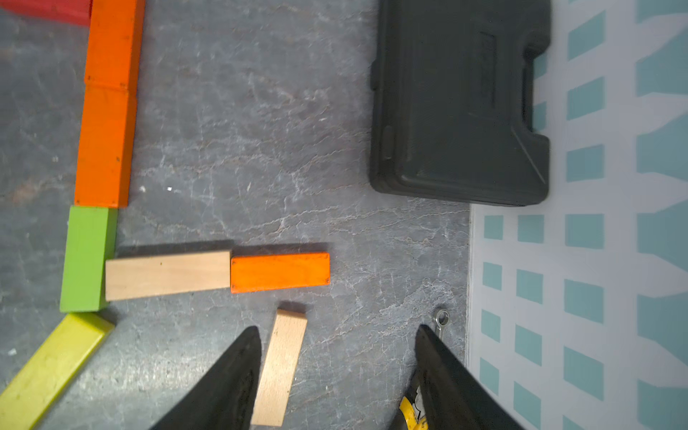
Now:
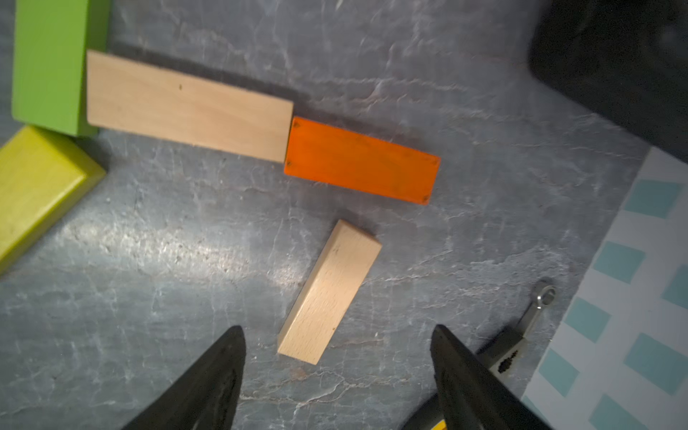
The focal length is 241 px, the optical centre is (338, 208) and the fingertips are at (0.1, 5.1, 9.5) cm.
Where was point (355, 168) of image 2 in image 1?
[276, 276]
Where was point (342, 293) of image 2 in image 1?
[287, 362]
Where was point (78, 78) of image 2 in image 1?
[100, 276]
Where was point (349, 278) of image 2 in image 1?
[289, 350]
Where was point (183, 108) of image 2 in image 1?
[163, 274]
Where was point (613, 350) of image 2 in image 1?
[506, 343]
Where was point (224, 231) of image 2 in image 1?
[198, 342]
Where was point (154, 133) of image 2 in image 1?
[146, 294]
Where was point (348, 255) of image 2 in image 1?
[285, 333]
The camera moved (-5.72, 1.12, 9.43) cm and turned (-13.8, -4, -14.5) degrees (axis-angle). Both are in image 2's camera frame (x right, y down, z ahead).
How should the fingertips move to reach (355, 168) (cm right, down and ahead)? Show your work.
Match in image 1: (276, 276)
Lens distortion: small
Corrected for the turn = (276, 276) rotated by (13.8, 4, 14.5) degrees = (288, 202)
Shift in x = 288 - 355 = -67 px
Pixels from centre = 288 - 338 = -50 px
Depth = (focal length * move right - pixels from centre * move ahead) / shift = (241 * (-5.72) - (-50) * 9.43) / (-67) = (-1378.52 - (-471.5)) / (-67) = -907.02 / (-67) = 13.5 cm
Right of the camera ≈ 1.0 cm
Down from the camera ≈ -2.1 cm
Offset = (right, down, depth) - fingertips = (1.0, -2.1, 13.5) - (0.1, 5.1, 9.5) = (0.9, -7.2, 4.0) cm
Between the fingers? no
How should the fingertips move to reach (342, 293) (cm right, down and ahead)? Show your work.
Match in image 1: (287, 362)
Lens distortion: small
Corrected for the turn = (287, 362) rotated by (13.8, 4, 14.5) degrees = (283, 276)
Shift in x = 283 - 342 = -59 px
Pixels from centre = 283 - 338 = -55 px
Depth = (focal length * move right - pixels from centre * move ahead) / shift = (241 * (-5.72) - (-55) * 9.43) / (-59) = (-1378.52 - (-518.65)) / (-59) = -859.87 / (-59) = 14.6 cm
Right of the camera ≈ 0.2 cm
Down from the camera ≈ 4.8 cm
Offset = (right, down, depth) - fingertips = (0.2, 4.8, 14.6) - (0.1, 5.1, 9.5) = (0.1, -0.3, 5.1) cm
Between the fingers? no
